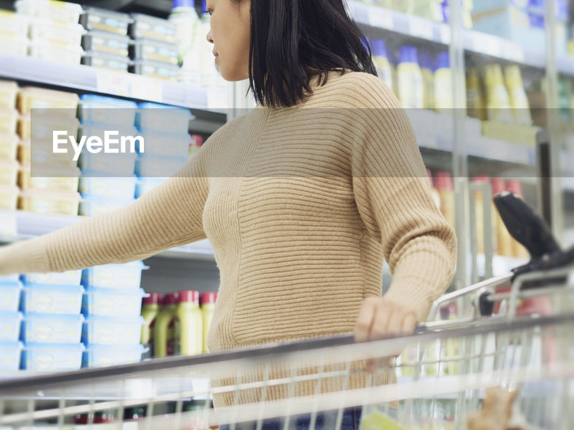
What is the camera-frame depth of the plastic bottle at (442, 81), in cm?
304.9
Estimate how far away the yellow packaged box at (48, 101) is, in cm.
228.1
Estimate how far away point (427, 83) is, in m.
3.08
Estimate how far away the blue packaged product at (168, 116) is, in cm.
254.3
